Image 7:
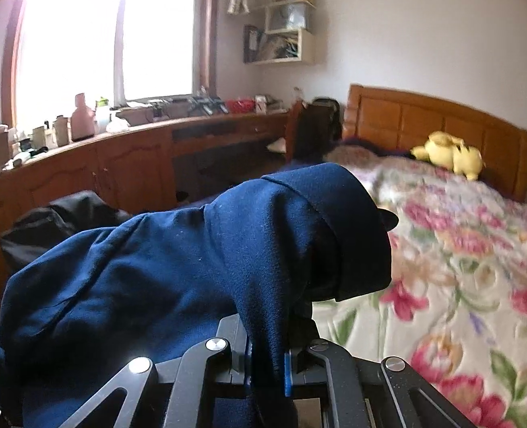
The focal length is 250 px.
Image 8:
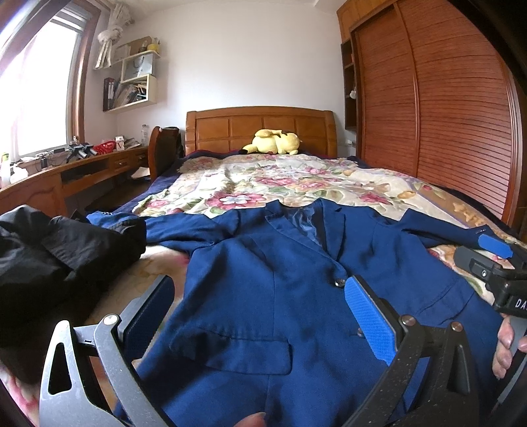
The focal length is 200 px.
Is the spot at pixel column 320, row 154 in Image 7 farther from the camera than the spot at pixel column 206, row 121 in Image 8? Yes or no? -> No.
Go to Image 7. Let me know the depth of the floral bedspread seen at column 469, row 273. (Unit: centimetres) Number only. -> 41.3
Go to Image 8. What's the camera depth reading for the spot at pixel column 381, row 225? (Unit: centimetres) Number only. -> 43.2
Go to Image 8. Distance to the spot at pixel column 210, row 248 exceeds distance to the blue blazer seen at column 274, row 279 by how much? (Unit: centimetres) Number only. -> 6.4
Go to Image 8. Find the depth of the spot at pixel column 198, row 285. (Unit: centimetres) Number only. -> 26.5
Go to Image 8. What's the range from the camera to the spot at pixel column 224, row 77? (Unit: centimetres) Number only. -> 157.7
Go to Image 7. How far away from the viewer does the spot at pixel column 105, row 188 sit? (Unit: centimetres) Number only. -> 93.3
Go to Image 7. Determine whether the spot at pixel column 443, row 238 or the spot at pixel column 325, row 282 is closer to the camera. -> spot at pixel column 325, row 282
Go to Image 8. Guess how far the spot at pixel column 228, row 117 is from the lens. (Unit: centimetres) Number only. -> 167.5
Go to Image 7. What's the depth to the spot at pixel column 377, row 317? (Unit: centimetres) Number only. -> 32.5
